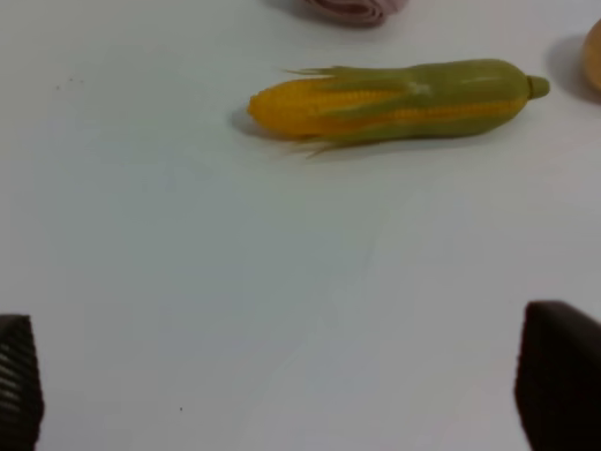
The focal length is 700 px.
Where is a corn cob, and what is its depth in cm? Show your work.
Position in the image: (345, 105)
Edge pixels: (248, 110), (543, 95)
Apparent span = √((543 - 248)² + (110 - 95)²) = 295 px
Physical span ≈ 19.4 cm
Depth = focal length × physical span / apparent span = 700 × 19.4 / 295 = 46.0 cm
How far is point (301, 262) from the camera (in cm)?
39.5
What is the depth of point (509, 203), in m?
0.42
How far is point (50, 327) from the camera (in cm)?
37.1
